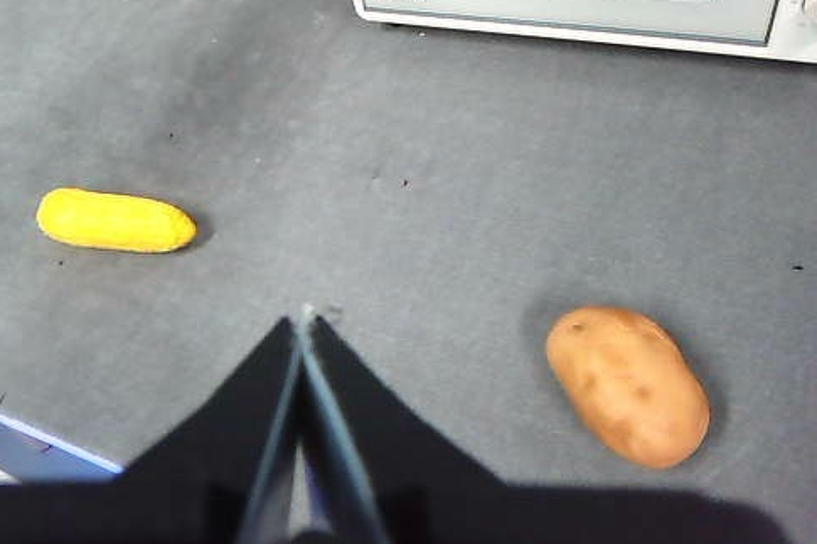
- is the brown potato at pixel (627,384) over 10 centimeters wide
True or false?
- false
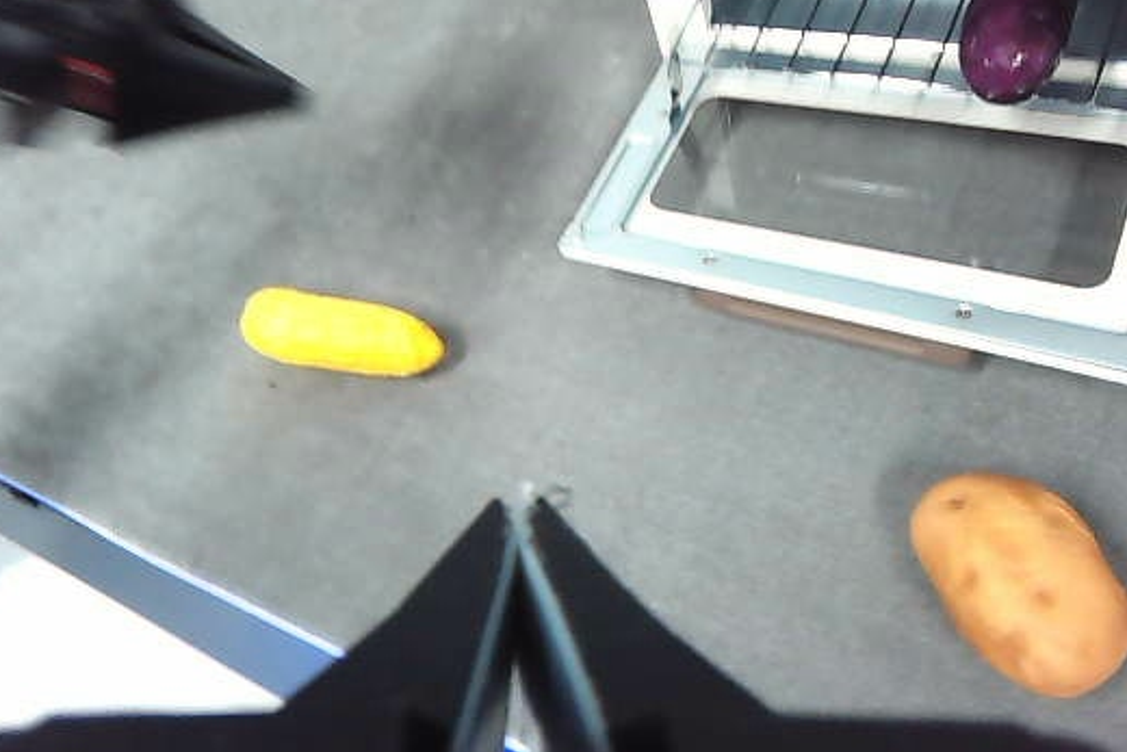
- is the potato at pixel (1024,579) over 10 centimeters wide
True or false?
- false
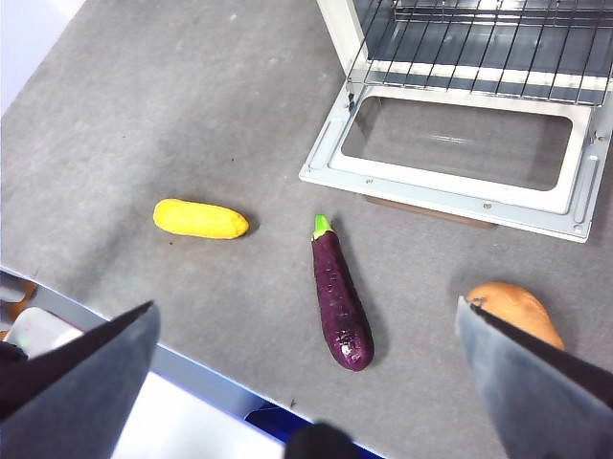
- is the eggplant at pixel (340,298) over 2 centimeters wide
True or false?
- true
